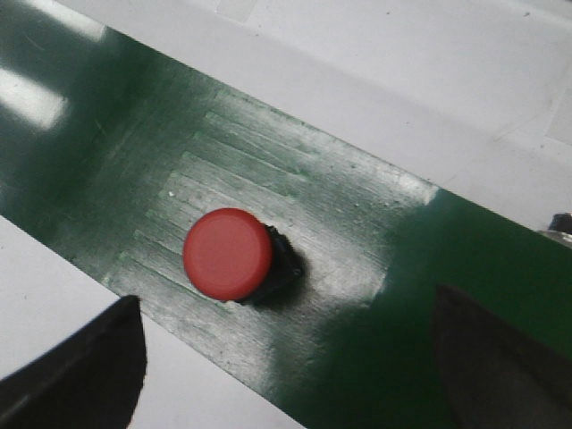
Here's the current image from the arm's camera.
the red button grasp width = 37 millimetres
estimated depth of the red button = 173 millimetres
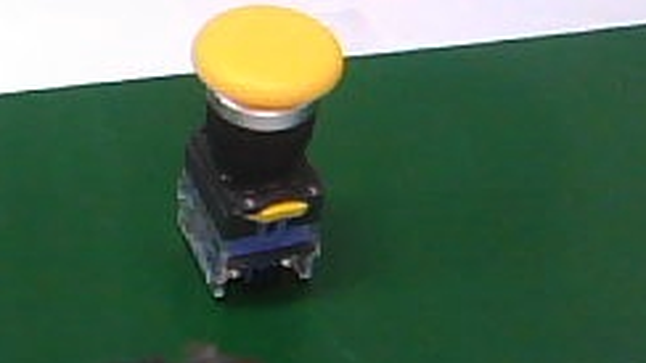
the yellow button at pixel [266, 56] grasp width = 36 millimetres
estimated depth of the yellow button at pixel [266, 56] = 312 millimetres
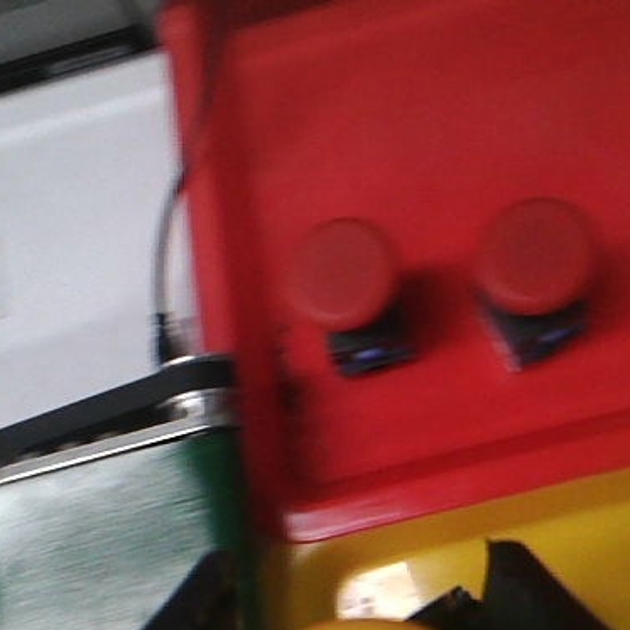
estimated depth of the red button at pixel [539, 252] = 260 millimetres
